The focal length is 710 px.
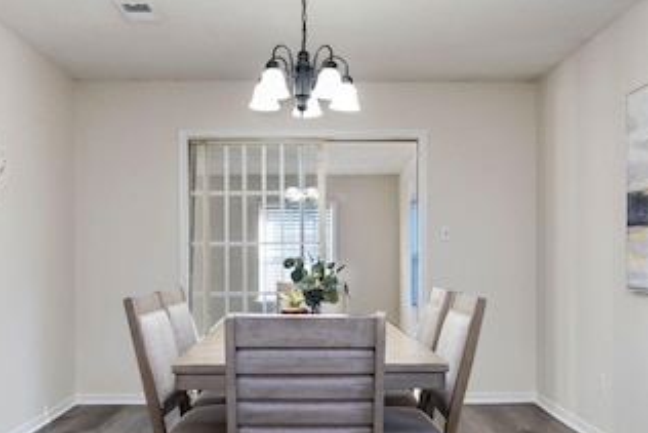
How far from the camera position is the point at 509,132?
543cm

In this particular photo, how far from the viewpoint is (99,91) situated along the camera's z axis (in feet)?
17.7

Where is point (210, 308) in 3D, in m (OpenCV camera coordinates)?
(-0.90, 0.74, 5.59)

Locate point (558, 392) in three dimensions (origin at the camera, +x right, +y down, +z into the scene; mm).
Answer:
(1614, 1218, 4846)

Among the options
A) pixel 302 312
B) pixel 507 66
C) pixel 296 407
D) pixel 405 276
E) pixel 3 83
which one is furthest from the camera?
pixel 405 276

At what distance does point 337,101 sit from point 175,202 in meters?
2.63

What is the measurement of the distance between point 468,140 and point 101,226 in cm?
283

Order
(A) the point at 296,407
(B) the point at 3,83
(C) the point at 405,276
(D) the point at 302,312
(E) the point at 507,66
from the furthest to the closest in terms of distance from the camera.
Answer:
(C) the point at 405,276, (E) the point at 507,66, (B) the point at 3,83, (D) the point at 302,312, (A) the point at 296,407

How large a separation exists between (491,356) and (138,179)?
2.96 m

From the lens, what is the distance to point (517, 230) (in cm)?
539

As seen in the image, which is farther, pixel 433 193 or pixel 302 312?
pixel 433 193

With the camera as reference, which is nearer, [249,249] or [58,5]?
[58,5]

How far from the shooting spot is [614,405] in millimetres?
3949

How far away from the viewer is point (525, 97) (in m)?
5.44

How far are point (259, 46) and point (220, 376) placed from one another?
2.70 meters

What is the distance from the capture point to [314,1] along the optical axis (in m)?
3.76

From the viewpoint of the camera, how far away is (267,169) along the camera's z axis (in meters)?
5.65

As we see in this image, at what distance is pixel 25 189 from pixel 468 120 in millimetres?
3148

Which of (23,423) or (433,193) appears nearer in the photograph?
(23,423)

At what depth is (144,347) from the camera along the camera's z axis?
2542 mm

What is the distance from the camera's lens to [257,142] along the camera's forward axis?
5503 mm

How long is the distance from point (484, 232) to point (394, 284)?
14.9 ft

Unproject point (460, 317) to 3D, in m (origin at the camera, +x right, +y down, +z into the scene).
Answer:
(0.53, 0.39, 2.75)
